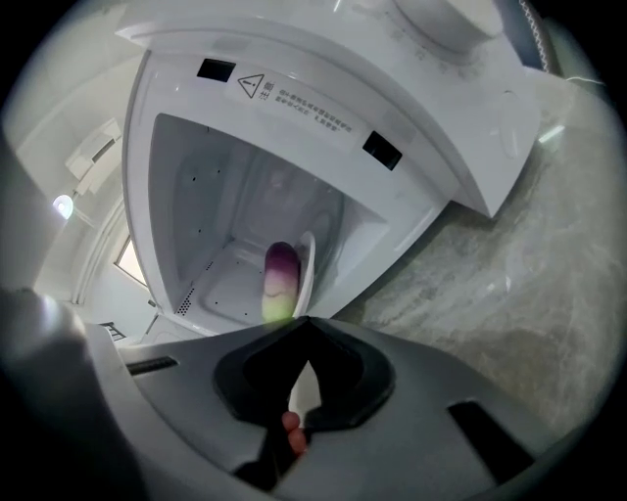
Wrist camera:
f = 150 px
- Find the distance between pixel (274, 141) and the camera.
- Roughly 6.5 centimeters from the viewpoint.
- From pixel (368, 182), how far is pixel (371, 336)?
- 8.8 centimeters
- Which is closest to the camera between pixel (185, 275) and pixel (371, 336)?
- Pixel (371, 336), it seems.
- Can you tell if pixel (181, 293) is closer to the camera than pixel (368, 182)? Write 1 for yes and 0 for no.
- 0
- How far from the camera would you say pixel (407, 166) is?
- Depth: 7.0 centimeters.
- Does pixel (430, 156) sit beyond the 3 centimeters mark from the camera? Write 1 for yes and 0 for no.
- 1
